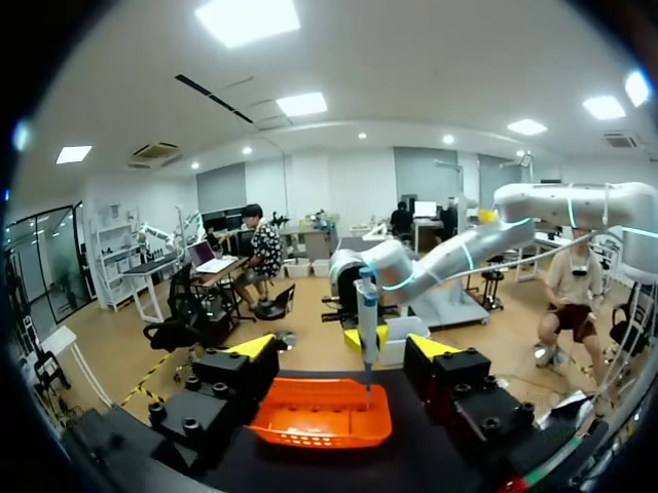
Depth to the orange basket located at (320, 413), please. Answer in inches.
17.0 in

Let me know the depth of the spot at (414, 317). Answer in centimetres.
162.2 cm

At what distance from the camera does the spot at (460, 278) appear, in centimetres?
210.8 cm

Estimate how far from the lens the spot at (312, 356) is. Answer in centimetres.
174.2 cm

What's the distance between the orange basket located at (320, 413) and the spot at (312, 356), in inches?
55.5 in

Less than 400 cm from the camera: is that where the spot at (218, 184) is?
No

